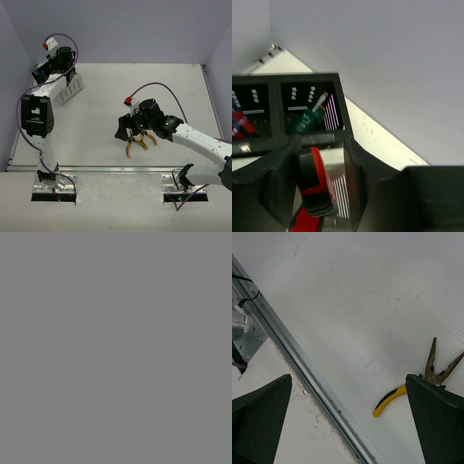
Relative to the hand, does the black bin at pixel (x=265, y=145) fall on the left or right?
1: left 2: right
1
How far is the fingertip position from the red-black utility knife at pixel (x=313, y=186)?
1: 0.028 m 2: 0.043 m
2
fingertips to the green-handled screwdriver at pixel (x=304, y=120), forward component along the gripper's axis only?
1: 0.096 m 2: 0.161 m
1
How far across, left or right, is the green-handled screwdriver at pixel (x=304, y=120) from the jaws?
1: right by 0.031 m 2: left by 0.031 m
2
How much does the wrist need to advance for the fingertips to be even with the black bin at pixel (x=265, y=145)?
1: 0.017 m 2: 0.032 m
2
